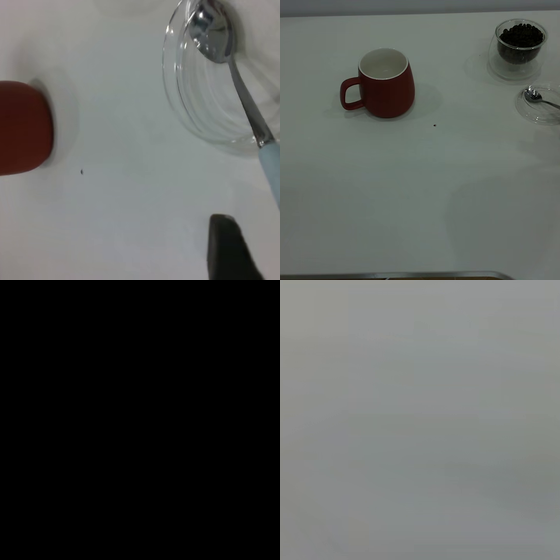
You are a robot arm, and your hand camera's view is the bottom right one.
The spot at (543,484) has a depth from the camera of twenty inches.
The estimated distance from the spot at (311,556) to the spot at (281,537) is one inch.
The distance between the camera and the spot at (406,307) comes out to twenty-three inches.
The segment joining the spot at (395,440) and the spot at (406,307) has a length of five inches.
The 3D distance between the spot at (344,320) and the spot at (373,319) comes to one inch.
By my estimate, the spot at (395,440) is twenty-one inches from the camera.
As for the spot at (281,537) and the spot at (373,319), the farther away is the spot at (373,319).
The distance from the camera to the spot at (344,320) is twenty-three inches.
